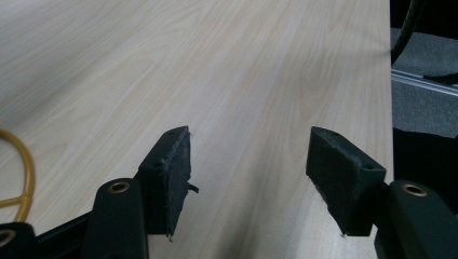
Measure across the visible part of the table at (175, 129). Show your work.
Real size ≈ 31.5 cm
Endpoints: (8, 129), (391, 129)
Size in the image = 391 − 8 = 383 px
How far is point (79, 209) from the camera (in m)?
0.152
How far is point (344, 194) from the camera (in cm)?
7.8
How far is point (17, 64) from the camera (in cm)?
24.0
